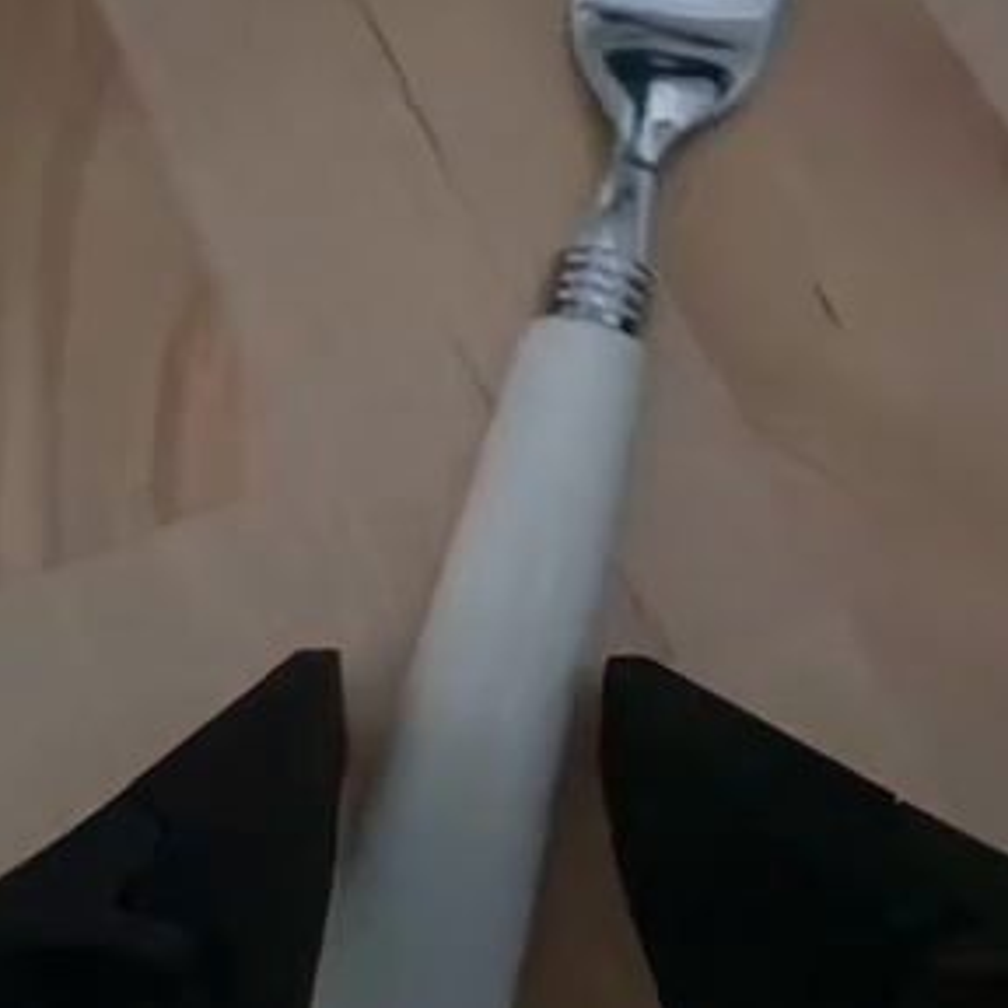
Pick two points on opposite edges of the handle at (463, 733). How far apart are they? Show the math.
Real size ≈ 1.4 cm
Endpoints: (401, 720), (559, 755)
Apparent size = √((559 - 401)² + (755 - 720)²) = 162 px
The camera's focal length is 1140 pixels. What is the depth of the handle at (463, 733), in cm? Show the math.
Depth = focal length · real size / apparent size = 1140 · 1.4 / 162 = 9.9 cm
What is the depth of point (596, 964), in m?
0.098
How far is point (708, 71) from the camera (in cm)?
11.5
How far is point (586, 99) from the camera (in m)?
0.117
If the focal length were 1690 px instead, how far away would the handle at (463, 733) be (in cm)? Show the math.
Depth = focal length · real size / apparent size = 1690 · 1.4 / 162 = 14.6 cm
